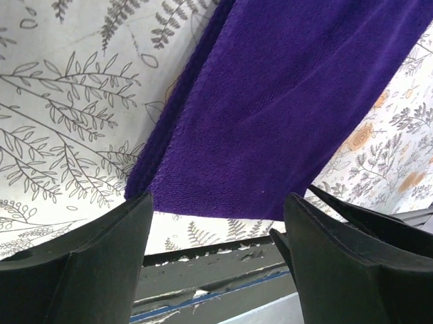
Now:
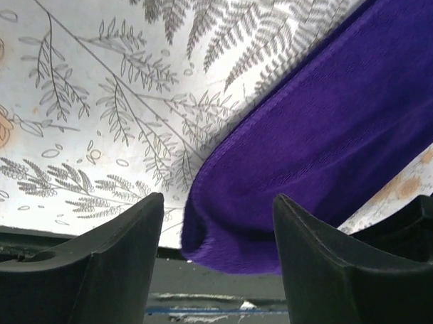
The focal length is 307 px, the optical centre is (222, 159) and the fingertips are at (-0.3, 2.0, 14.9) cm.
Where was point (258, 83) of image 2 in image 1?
[156, 32]
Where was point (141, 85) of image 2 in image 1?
out of view
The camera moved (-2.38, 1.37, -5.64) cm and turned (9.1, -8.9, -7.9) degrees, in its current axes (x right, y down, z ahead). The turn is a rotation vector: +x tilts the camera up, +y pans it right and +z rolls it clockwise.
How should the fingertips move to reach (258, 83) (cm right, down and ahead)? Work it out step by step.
Same point in image 1: (156, 32)
Lens distortion: small
Corrected for the turn = (156, 32) rotated by (-9.1, 8.9, 7.9) degrees = (220, 83)
Parallax in x = 220 - 258 = -38 px
Pixels from centre = 220 - 222 = -2 px
Depth = (focal length * move right - pixels from centre * move ahead) / parallax = (307 * (-2.38) - (-2) * (-5.64)) / (-38) = (-730.66 - 11.28) / (-38) = -741.94 / (-38) = 19.5 cm
Right of the camera = (x - centre x) * depth / focal length = (258 - 222) * 19.5 / 307 = 2.3 cm
Down from the camera = (y - centre y) * depth / focal length = (83 - 159) * 19.5 / 307 = -4.8 cm
Offset = (right, down, depth) - fingertips = (2.3, -4.8, 19.5) - (-0.3, 2.0, 14.9) = (2.6, -6.8, 4.6) cm
Would closing now pinch that exact spot? no
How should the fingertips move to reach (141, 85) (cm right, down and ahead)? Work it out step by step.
Same point in image 1: out of view, so can't triangulate
Depth by eye ~ 17.0 cm
Right of the camera = (x - centre x) * depth / focal length = (141 - 222) * 17.0 / 307 = -4.5 cm
Down from the camera = (y - centre y) * depth / focal length = (85 - 159) * 17.0 / 307 = -4.1 cm
Offset = (right, down, depth) - fingertips = (-4.5, -4.1, 17.0) - (-0.3, 2.0, 14.9) = (-4.2, -6.1, 2.1) cm
Would closing now pinch that exact spot? no
